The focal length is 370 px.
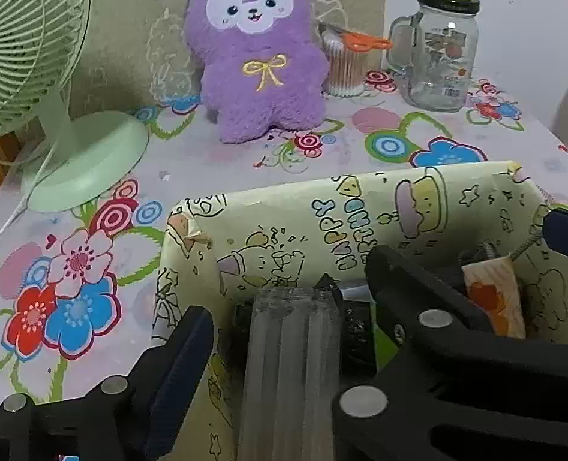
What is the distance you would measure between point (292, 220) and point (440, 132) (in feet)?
0.868

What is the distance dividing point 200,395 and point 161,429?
67mm

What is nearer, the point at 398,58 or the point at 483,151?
the point at 483,151

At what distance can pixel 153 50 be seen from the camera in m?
0.412

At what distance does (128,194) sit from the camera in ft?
1.117

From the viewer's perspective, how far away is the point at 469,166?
0.591ft

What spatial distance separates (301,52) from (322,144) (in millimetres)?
98

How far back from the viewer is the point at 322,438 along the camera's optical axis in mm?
142

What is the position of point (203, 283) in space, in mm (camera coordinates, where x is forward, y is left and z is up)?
(185, 42, -27)

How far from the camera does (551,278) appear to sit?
0.491ft

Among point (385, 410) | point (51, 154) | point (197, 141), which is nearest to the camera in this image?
point (385, 410)

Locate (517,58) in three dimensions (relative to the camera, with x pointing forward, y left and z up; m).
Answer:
(0.494, -0.400, 0.298)

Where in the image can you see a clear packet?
(289, 391)

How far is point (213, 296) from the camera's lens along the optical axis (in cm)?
19.4

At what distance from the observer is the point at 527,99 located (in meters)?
0.561

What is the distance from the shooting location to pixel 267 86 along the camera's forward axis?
340 millimetres

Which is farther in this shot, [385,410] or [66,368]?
[66,368]

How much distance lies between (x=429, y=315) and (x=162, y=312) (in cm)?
10.1
